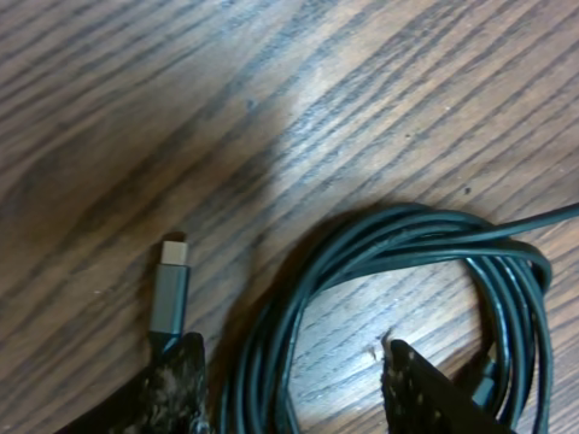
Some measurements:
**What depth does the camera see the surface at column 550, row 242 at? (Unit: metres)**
0.151m.

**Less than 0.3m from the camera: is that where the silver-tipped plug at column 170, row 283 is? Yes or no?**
Yes.

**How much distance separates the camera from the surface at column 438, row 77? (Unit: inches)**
5.0in.

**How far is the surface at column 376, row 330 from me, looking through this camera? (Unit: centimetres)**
14.8cm.

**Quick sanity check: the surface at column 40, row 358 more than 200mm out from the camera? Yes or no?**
No.

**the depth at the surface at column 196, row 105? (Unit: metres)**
0.119m.

